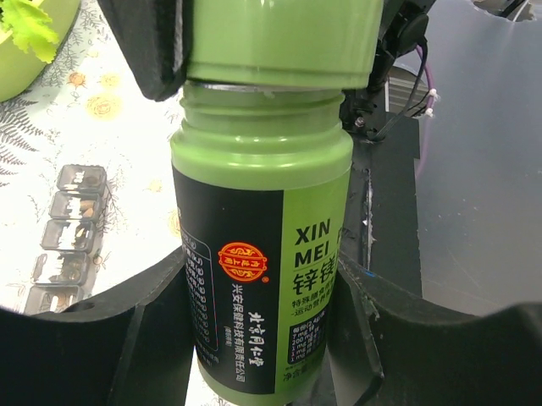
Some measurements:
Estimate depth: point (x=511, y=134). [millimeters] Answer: 440 millimeters
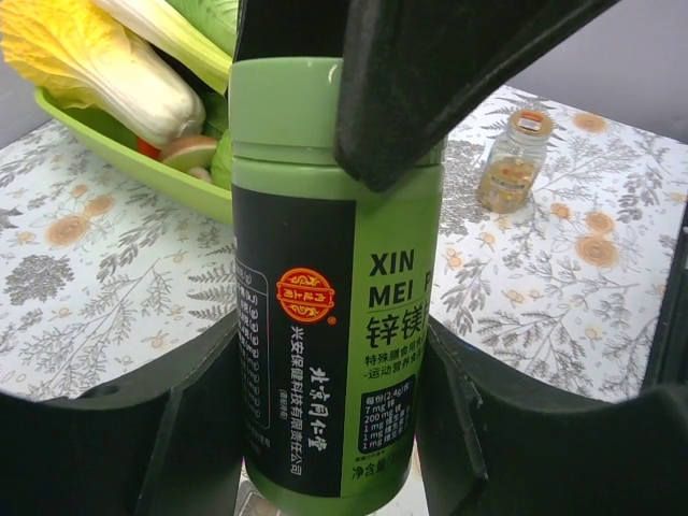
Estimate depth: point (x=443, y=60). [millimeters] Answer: 66 millimeters
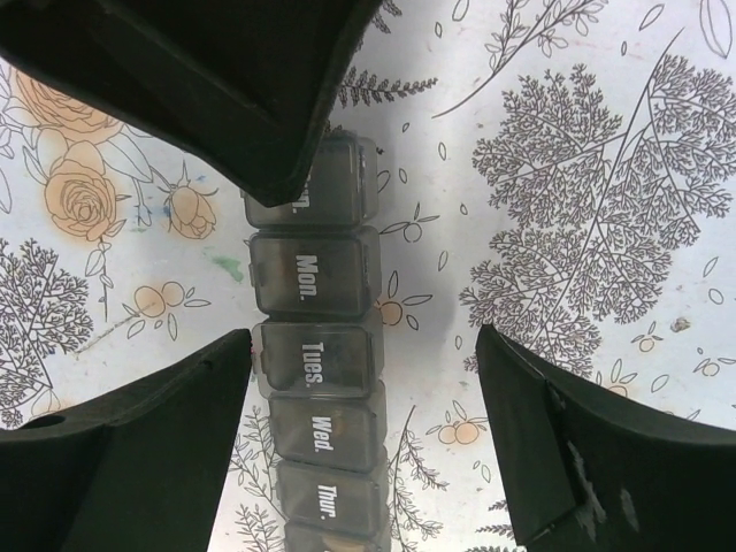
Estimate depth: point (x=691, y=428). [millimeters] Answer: 70 millimeters
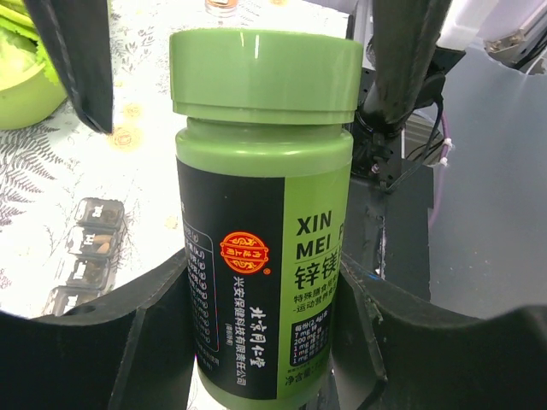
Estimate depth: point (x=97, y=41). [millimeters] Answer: 92 millimeters
